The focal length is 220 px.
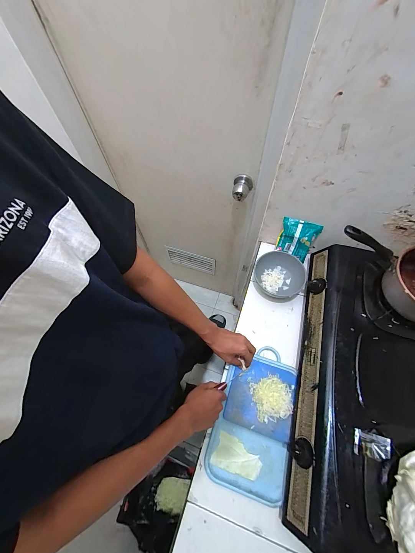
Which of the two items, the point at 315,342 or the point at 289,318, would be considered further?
the point at 289,318

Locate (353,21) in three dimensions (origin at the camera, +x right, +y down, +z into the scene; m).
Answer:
(0.219, -0.384, 0.335)

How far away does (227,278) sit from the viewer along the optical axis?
1.367 meters

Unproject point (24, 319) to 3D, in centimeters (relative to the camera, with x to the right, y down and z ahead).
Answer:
(-16.4, 3.9, 19.9)

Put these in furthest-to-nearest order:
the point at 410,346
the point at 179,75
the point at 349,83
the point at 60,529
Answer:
the point at 179,75 → the point at 410,346 → the point at 349,83 → the point at 60,529

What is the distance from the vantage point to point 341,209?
61.8 centimetres

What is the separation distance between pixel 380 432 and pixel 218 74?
2.912 ft

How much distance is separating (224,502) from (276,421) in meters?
0.215

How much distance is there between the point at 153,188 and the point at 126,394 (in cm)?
81.3

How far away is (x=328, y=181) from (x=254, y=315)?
42.6cm

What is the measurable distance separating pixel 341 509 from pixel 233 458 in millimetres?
226

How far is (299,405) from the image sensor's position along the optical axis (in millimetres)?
547

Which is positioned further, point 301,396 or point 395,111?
point 301,396

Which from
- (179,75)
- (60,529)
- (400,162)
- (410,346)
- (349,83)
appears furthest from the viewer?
(179,75)

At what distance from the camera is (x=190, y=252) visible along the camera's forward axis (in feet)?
4.121

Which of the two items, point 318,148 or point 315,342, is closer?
point 318,148

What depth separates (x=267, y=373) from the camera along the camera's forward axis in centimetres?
60.9

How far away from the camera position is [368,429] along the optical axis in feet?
1.521

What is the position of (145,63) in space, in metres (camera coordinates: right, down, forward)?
(-0.172, -0.595, 0.622)

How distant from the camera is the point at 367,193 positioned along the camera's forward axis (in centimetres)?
55.4

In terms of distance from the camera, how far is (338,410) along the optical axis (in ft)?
1.600

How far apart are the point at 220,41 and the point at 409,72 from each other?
1.240 feet

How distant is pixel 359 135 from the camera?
1.505ft
